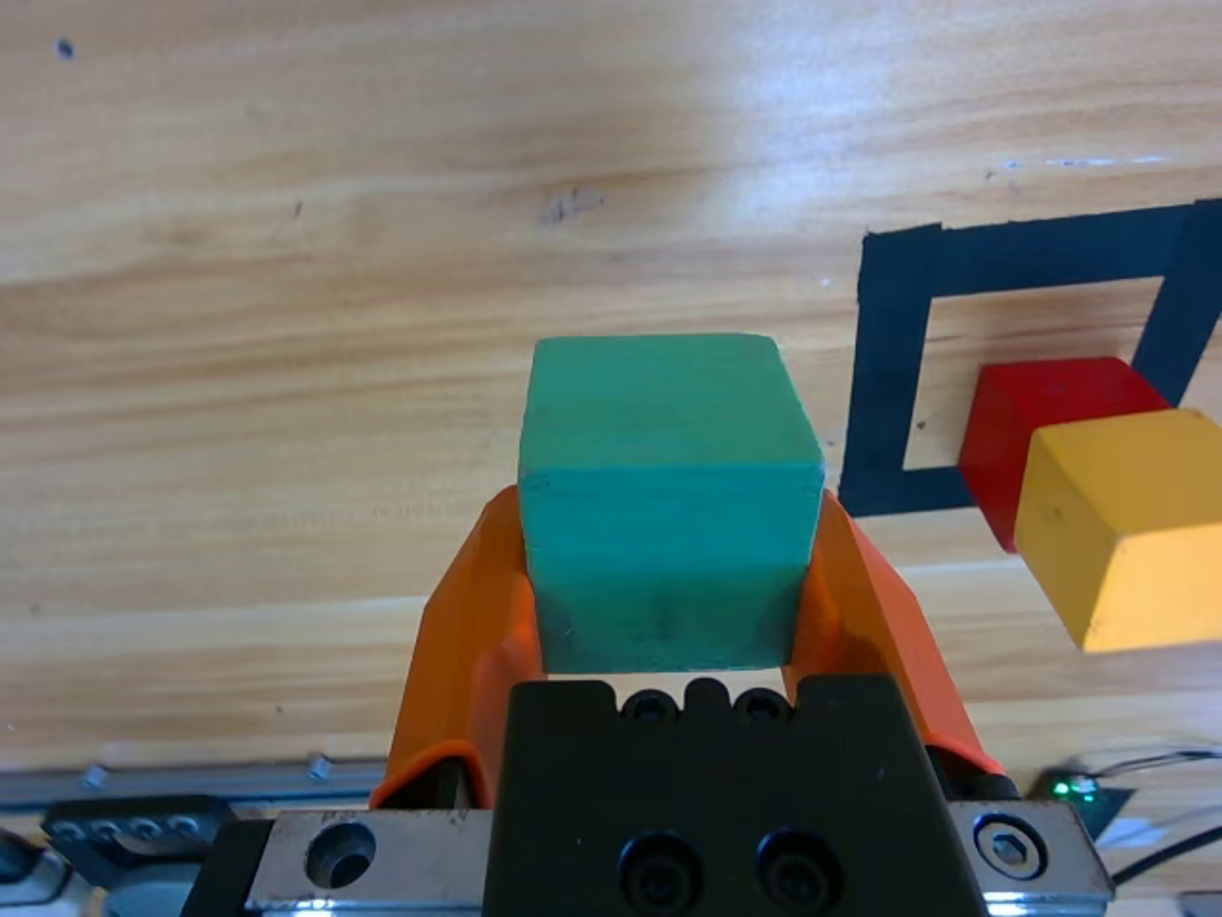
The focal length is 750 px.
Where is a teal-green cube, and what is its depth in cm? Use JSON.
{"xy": [667, 493], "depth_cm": 10.0}
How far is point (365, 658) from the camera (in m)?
0.316
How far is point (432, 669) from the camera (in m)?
0.096
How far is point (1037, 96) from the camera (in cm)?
17.6
